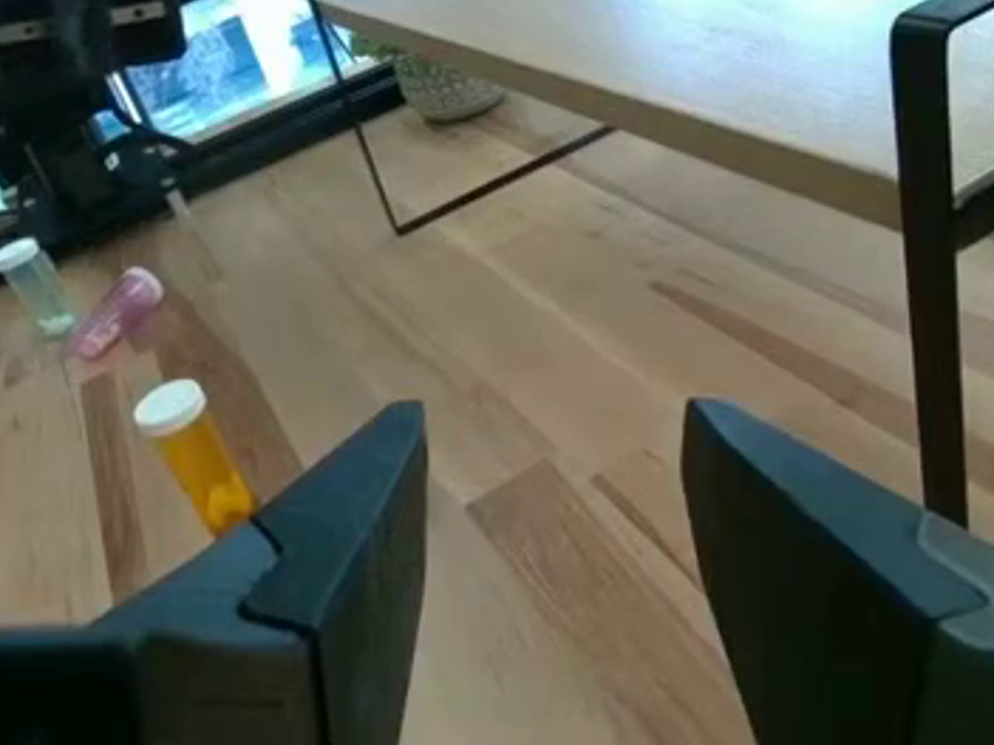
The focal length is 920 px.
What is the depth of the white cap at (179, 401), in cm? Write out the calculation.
Actual size ~ 2.5 cm
Edges: (140, 425), (201, 389)
Size in the image = sqrt((201 - 140)**2 + (425 - 389)**2) = 71 px
Depth = focal length * actual size / size in the image = 920 * 2.5 / 71 = 32.4 cm
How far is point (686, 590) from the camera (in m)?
0.284
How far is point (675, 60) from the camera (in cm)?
25.6
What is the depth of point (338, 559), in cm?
6.7
